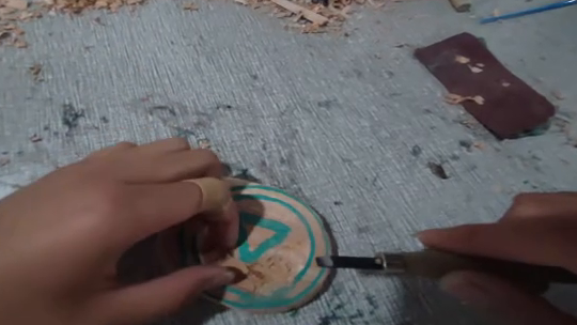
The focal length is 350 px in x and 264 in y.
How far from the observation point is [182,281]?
146 millimetres

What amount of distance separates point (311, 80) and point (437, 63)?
0.352ft

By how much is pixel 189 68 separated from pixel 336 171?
0.145 m

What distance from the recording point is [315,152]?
0.233m

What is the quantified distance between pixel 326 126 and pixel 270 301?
14.3 centimetres

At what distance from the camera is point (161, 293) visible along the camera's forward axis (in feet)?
0.451

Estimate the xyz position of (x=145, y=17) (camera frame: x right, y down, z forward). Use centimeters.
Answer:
(-11.9, -16.1, 25.8)

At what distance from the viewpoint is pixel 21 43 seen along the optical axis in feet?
0.733

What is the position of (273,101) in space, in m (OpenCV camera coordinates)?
(-0.012, -0.059, 0.245)

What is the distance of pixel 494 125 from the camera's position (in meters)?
0.270

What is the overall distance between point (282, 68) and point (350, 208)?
144 millimetres

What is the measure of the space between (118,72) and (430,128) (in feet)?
0.758

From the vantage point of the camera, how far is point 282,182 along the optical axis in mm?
219

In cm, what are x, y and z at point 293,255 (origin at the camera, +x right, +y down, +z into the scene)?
(0.1, 6.2, 18.8)

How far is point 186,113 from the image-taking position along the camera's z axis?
227mm

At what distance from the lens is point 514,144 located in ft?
0.885

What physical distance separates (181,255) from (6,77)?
20.5 cm

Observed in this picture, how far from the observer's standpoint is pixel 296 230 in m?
0.192
